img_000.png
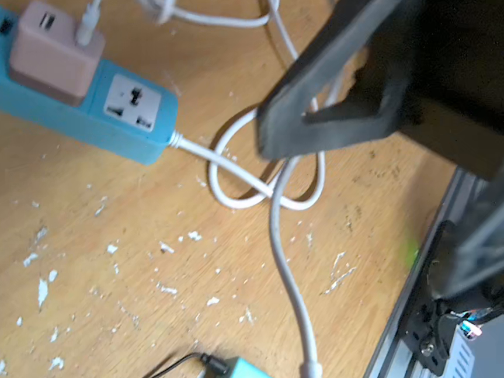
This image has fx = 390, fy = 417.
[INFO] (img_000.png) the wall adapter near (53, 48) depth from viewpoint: 23.1cm
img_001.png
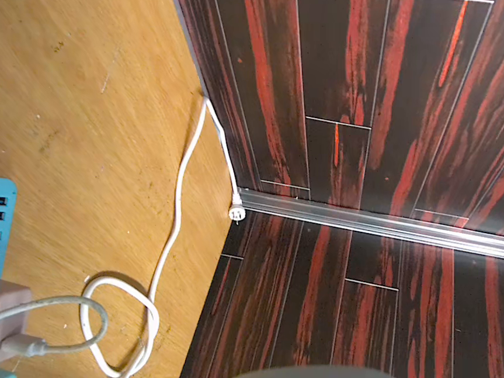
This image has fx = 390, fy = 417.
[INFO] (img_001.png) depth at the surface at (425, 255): 83.3cm
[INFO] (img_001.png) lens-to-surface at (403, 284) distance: 80.4cm
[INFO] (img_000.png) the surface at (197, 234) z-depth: 32.0cm
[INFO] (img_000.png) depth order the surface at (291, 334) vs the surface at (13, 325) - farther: the surface at (291, 334)
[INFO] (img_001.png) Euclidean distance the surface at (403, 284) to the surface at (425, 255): 8.7cm
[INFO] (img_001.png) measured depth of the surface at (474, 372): 70.4cm
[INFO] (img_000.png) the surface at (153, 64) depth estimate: 35.6cm
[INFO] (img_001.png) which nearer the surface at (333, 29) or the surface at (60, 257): the surface at (60, 257)
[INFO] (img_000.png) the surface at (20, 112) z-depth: 27.7cm
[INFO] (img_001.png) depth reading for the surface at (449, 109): 53.2cm
